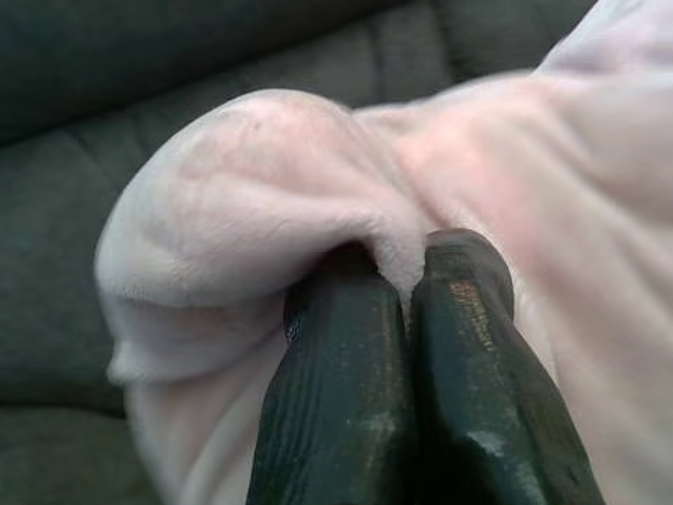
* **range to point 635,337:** 4 inches
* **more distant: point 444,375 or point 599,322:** Point 599,322
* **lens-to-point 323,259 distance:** 3 inches
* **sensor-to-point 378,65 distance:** 23 inches
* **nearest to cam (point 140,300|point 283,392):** Point 283,392
